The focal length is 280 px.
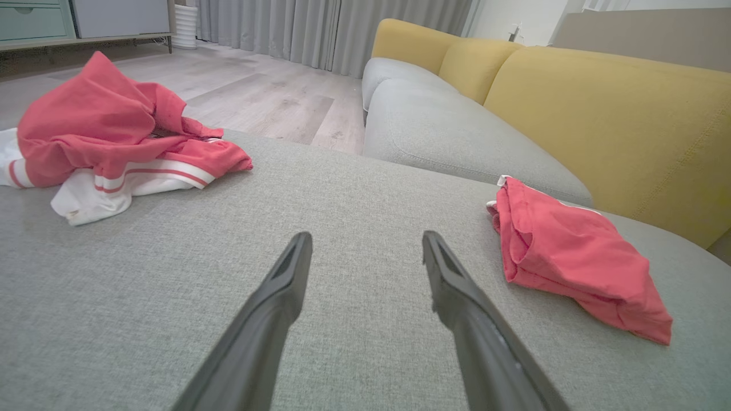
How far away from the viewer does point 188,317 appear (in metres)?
0.167

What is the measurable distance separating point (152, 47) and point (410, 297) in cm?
331.8

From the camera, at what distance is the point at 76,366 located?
13.5 centimetres

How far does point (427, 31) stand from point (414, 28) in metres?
0.116

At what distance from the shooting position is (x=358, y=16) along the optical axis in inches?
121.44

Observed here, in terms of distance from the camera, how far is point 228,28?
3.152 m

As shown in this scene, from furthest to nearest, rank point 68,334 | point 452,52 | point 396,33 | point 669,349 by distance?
point 396,33 → point 452,52 → point 669,349 → point 68,334

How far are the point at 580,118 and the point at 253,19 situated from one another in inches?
140.80

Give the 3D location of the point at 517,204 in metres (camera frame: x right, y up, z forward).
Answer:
(0.145, 0.013, 0.269)

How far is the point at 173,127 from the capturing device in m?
0.267

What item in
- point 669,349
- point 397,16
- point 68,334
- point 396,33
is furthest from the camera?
point 397,16

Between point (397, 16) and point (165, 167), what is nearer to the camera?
point (165, 167)

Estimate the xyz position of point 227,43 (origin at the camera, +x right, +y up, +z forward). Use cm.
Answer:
(-165.7, 208.3, 323.0)

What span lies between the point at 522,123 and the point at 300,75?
2.289 metres

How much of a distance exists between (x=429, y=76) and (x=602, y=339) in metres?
1.991

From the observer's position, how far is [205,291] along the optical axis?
182 millimetres

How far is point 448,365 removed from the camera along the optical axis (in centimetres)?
17.7

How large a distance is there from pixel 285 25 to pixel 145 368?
385.4 centimetres

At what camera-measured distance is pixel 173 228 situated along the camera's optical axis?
0.217 m

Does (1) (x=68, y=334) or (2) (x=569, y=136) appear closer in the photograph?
(1) (x=68, y=334)

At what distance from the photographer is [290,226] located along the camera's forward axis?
0.805 ft

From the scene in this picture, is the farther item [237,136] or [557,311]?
[237,136]

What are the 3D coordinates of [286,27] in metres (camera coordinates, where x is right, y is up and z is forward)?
(-0.917, 2.196, 3.148)
